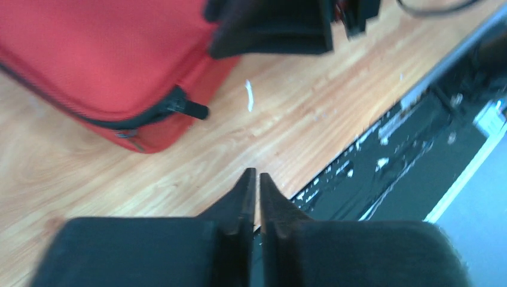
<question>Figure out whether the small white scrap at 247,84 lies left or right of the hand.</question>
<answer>left</answer>
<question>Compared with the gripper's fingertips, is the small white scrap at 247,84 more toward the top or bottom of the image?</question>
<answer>top</answer>
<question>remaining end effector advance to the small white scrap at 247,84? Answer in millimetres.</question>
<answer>147</answer>
